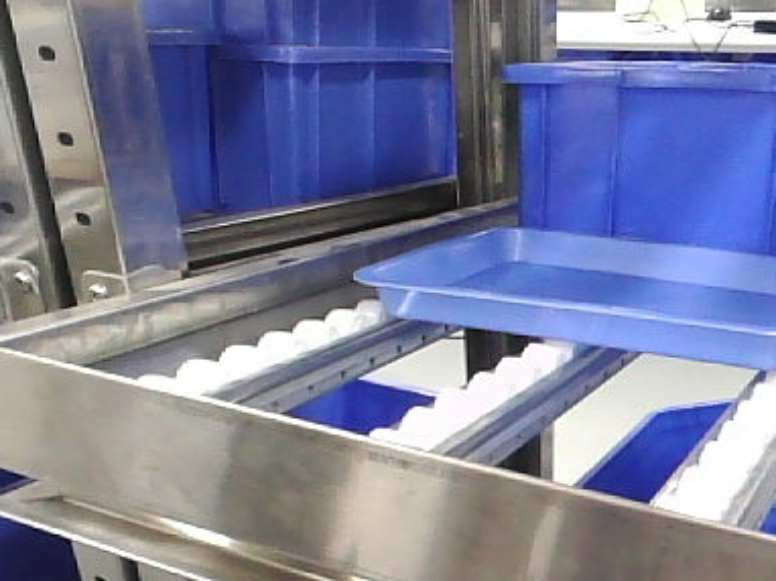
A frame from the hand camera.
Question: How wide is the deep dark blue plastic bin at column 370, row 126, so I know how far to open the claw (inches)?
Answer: 5.3

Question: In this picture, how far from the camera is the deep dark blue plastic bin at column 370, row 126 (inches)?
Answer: 39.5

